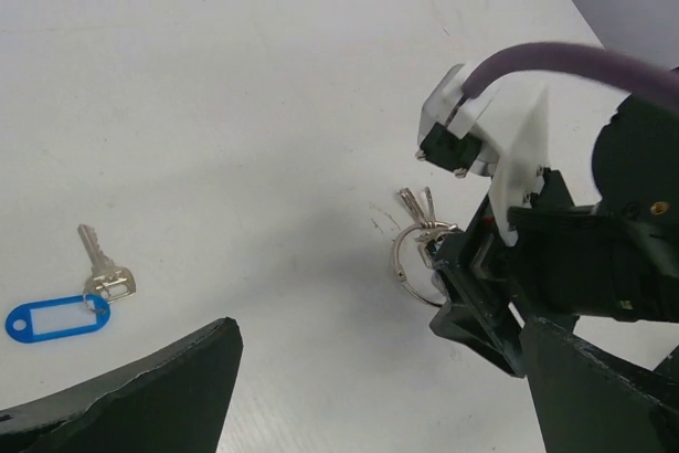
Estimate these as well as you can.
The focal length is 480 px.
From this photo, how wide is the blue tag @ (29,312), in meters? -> 0.022 m
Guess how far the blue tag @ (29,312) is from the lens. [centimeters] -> 25.9 cm
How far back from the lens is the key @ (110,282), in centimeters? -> 28.2 cm
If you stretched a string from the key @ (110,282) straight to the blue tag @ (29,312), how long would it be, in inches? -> 1.7 in
